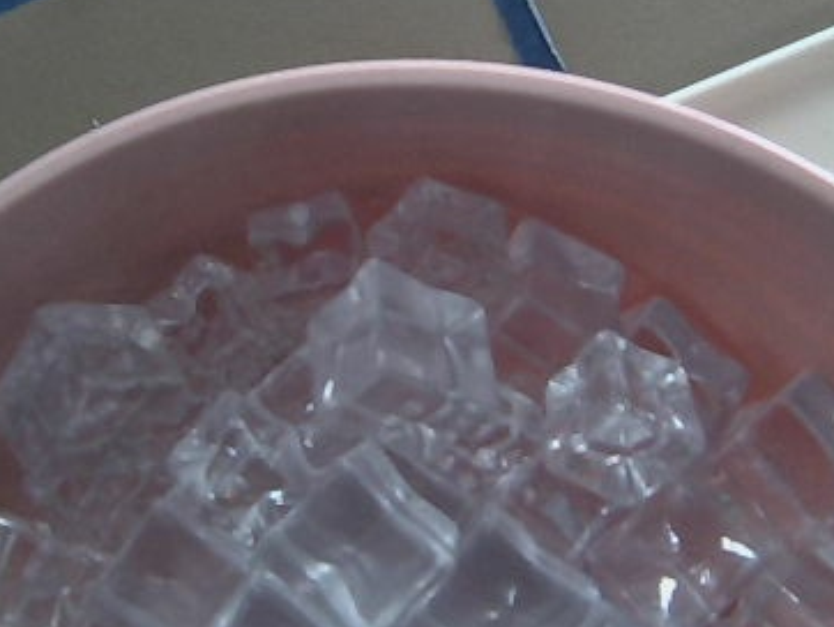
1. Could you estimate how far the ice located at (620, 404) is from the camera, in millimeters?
Looks like 173 millimeters.
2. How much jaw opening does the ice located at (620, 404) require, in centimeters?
The ice located at (620, 404): about 2.5 centimeters.
